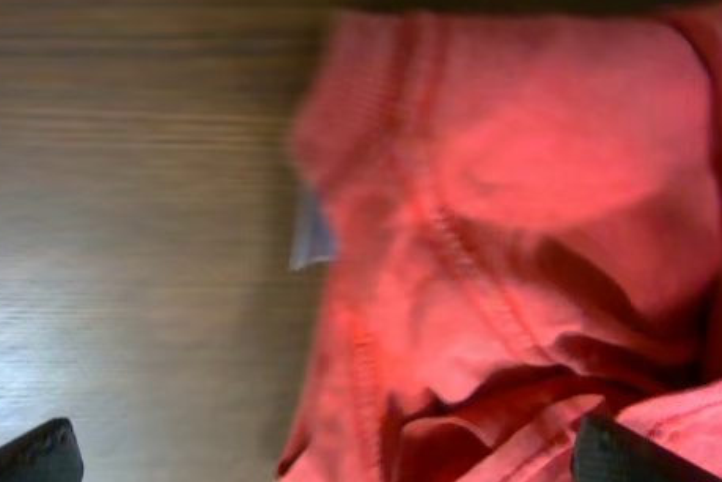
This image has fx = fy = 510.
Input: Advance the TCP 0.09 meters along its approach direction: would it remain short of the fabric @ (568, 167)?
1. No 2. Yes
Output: 1. No
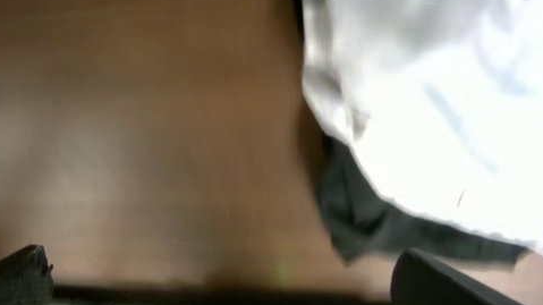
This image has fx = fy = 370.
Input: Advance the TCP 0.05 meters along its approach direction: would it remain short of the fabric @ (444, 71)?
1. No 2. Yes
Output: 2. Yes
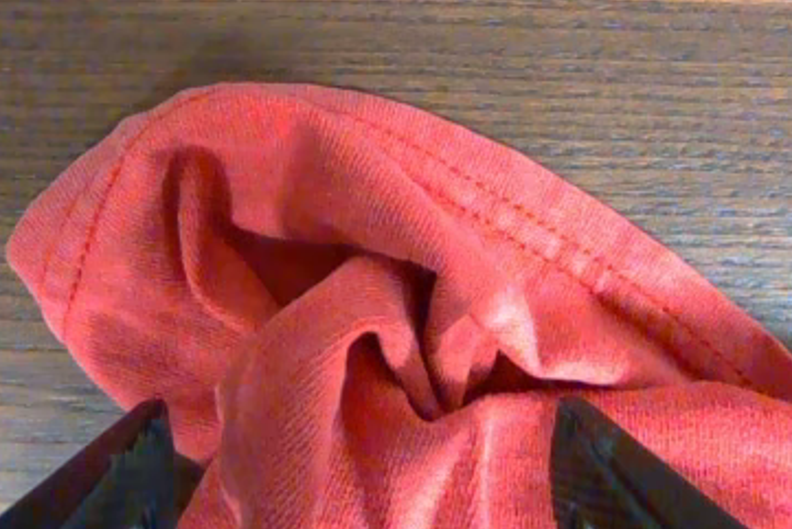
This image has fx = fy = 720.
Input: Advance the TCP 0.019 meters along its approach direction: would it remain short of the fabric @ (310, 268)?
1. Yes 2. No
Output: 1. Yes
